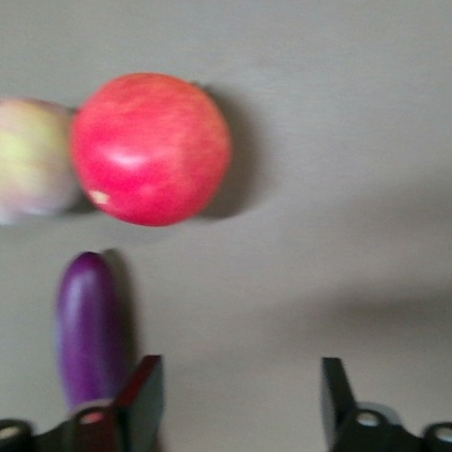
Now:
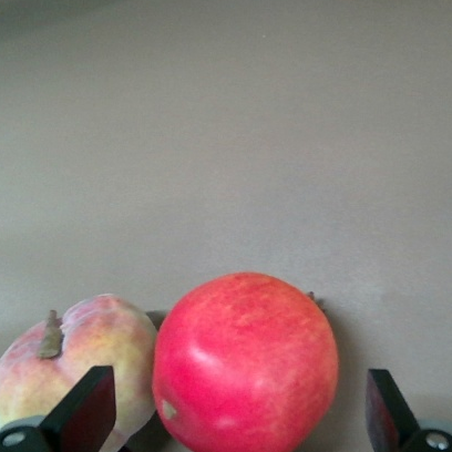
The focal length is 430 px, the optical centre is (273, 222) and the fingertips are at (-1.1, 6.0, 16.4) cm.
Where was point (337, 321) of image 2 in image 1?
[225, 101]
